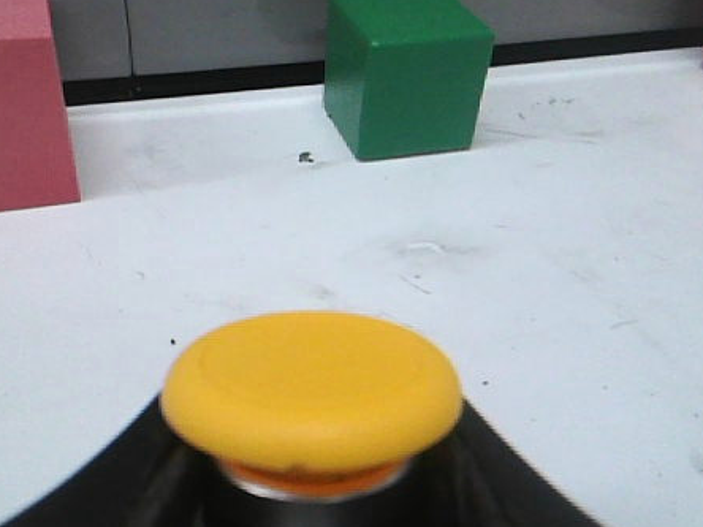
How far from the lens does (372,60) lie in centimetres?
27.2

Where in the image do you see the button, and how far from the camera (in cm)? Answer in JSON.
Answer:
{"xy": [311, 386], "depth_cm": 9.8}

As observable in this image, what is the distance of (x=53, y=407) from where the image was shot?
190 millimetres

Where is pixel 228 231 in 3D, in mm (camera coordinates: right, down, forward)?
(-41, -11, 256)

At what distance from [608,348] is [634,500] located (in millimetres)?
53

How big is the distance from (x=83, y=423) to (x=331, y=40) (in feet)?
0.594

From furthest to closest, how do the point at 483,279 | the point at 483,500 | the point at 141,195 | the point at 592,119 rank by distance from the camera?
the point at 592,119 > the point at 141,195 > the point at 483,279 > the point at 483,500

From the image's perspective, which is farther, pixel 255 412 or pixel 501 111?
pixel 501 111

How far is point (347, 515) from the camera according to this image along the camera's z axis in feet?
0.294

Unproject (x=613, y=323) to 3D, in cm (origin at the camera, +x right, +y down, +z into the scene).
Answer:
(7.8, 1.8, 23.6)

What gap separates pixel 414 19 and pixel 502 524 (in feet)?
0.775

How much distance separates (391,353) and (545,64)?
31.1cm

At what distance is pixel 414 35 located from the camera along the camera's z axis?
0.276 meters

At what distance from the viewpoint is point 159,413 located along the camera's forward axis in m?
0.102

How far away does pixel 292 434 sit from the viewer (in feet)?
0.292

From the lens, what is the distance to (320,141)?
1.009 ft

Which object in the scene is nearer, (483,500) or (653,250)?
(483,500)

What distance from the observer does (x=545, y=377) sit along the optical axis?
21.5 cm
